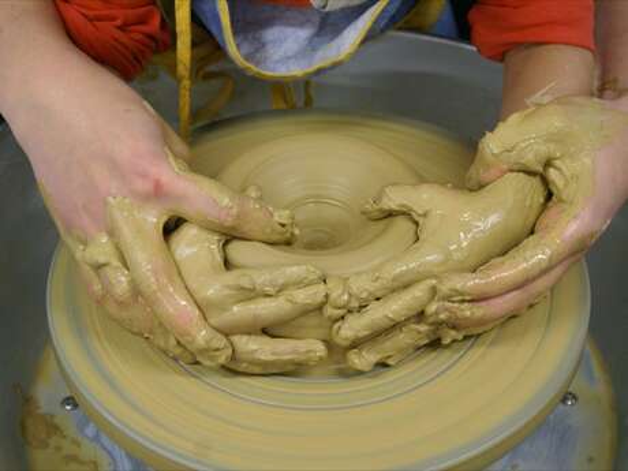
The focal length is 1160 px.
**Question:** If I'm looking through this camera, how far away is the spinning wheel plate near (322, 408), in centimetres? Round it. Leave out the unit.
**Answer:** 70

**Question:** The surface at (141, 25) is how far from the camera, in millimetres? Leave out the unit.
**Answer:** 852

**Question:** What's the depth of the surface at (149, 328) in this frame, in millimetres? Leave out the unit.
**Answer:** 697

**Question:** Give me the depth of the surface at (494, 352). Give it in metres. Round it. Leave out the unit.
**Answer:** 0.73

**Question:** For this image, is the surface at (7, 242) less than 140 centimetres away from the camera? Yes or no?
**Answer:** yes

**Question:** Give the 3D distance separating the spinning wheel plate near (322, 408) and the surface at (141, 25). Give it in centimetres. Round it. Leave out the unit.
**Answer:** 33

